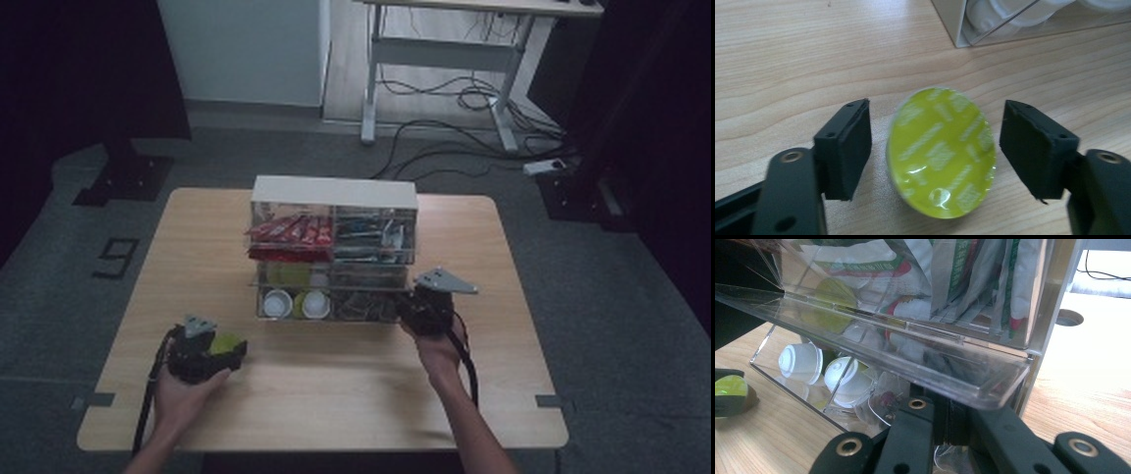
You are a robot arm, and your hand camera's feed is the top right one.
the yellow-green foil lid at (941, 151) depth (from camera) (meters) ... 0.09
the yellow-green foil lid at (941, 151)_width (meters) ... 0.04
